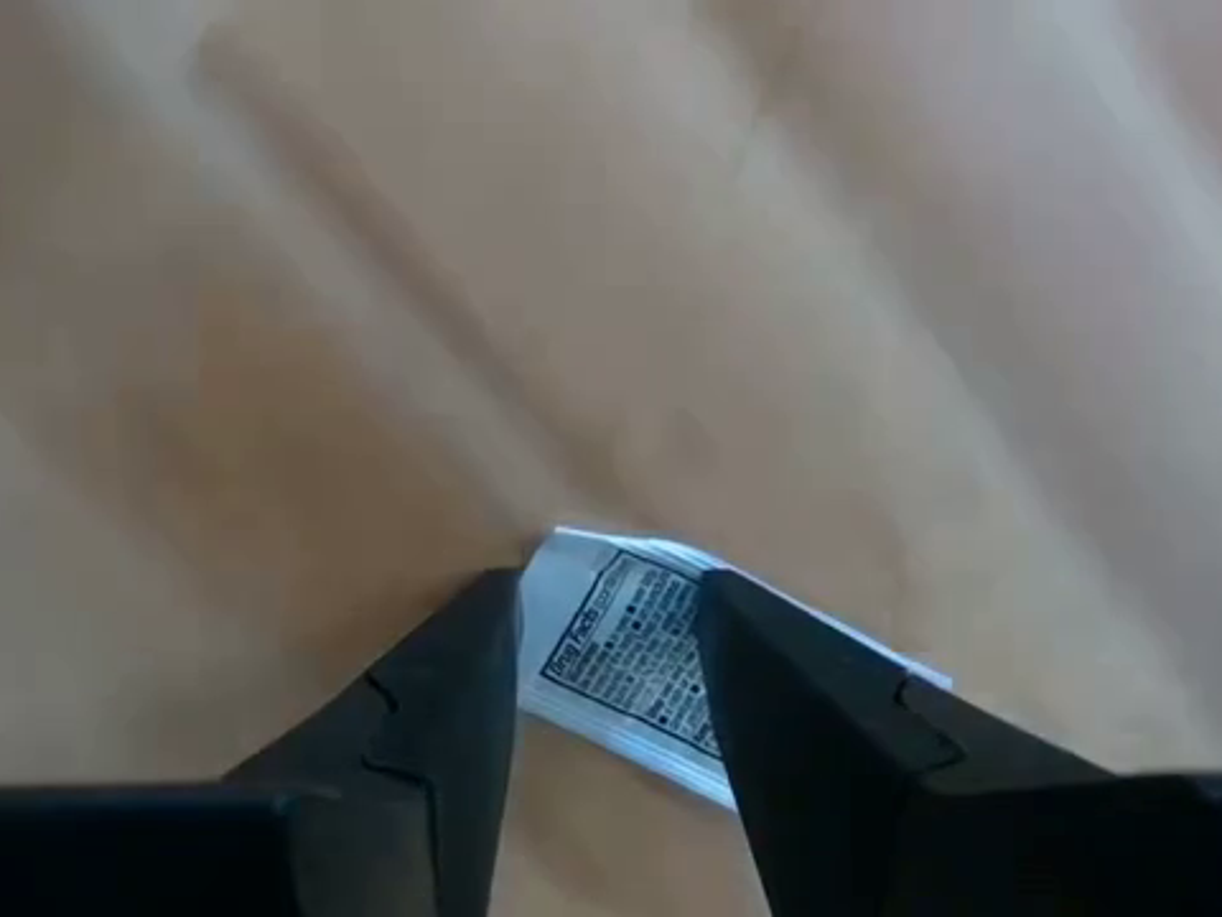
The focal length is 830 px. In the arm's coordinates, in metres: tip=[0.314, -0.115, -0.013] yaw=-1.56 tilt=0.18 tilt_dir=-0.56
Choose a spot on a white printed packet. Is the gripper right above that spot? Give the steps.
White printed packet: at (630, 648)
Where the gripper would land: (619, 596)
Error right in the image ≈ 0.001 m
Error up in the image ≈ -0.005 m
Image right, in the arm's axes = (cos(yaw), sin(yaw)) = (cos(-1.56), sin(-1.56)) = (0.011, -1.000)
Image up, in the arm's axes = (-sin(yaw), cos(yaw)) = (1.000, 0.011)
Move = error right × image right + error up × image up = 0.001 × (0.011, -1.000) + (-0.005) × (1.000, 0.011) = (-0.005, -0.001) m
Target = tip + move = (0.314, -0.115) + (-0.005, -0.001) = (0.309, -0.116) m
Length of the move = √((-0.005)² + (-0.001)²) = 0.005 m
Lined up (within 0.02 m)? 0.005 < 0.02, so yes
